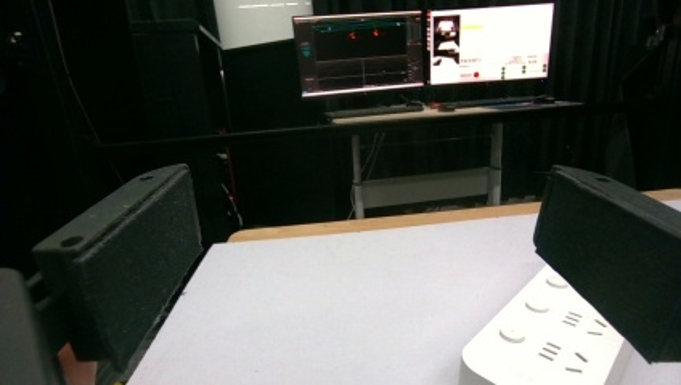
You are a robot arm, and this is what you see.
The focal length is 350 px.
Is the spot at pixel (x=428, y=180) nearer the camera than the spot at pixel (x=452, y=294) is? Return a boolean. false
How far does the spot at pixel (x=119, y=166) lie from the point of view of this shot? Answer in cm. 129.1
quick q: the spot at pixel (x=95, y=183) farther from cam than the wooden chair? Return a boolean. wooden chair not found
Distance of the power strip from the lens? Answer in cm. 22.3
